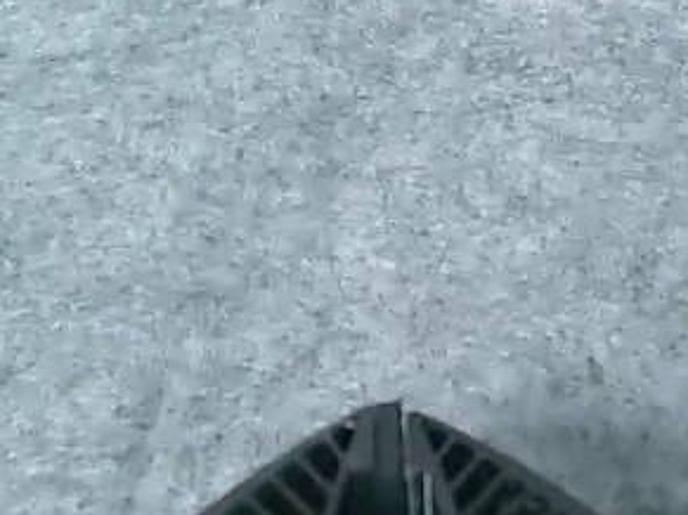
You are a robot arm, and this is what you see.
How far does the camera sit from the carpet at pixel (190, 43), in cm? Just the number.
22.1
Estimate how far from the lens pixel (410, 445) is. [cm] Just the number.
12.3
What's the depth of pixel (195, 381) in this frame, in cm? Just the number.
18.8
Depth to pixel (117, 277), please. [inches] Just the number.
7.8
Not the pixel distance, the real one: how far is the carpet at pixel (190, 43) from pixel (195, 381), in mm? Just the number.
73
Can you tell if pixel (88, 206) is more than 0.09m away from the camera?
Yes.
